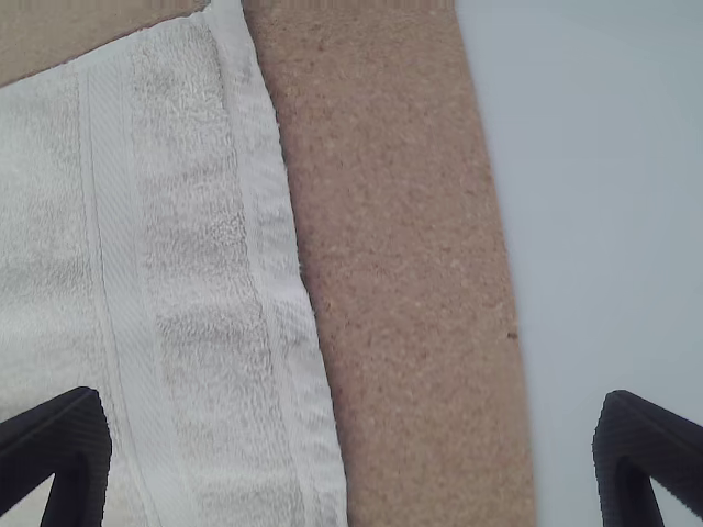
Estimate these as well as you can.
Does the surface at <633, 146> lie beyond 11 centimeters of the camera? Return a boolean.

True

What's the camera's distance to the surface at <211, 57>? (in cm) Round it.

24 centimeters.

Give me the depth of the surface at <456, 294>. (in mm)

222 millimeters.

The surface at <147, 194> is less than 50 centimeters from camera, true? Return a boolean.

True

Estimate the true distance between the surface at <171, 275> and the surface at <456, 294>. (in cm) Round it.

11 centimeters.

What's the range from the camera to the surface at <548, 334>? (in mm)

218 millimeters.

